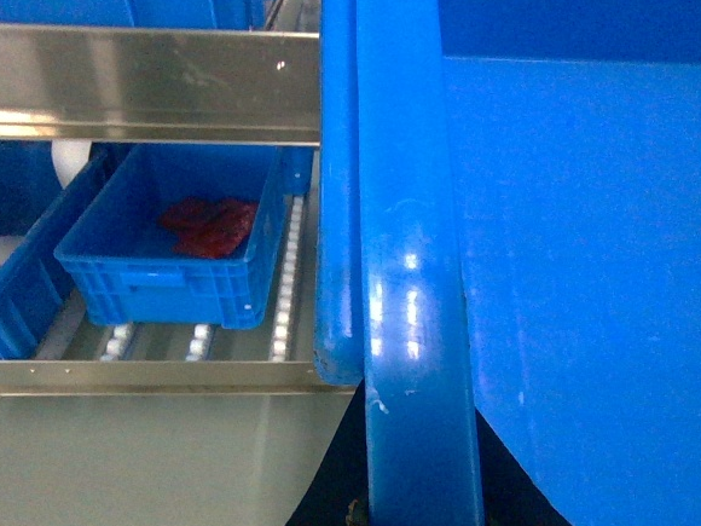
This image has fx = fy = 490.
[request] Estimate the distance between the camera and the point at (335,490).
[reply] 6.6 centimeters.
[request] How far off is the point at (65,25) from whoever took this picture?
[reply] 40.7 centimeters.
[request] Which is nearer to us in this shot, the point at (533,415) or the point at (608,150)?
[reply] The point at (533,415).
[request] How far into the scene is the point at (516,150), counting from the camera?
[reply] 26.4 centimeters.
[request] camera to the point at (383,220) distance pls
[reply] 7.7 centimeters.
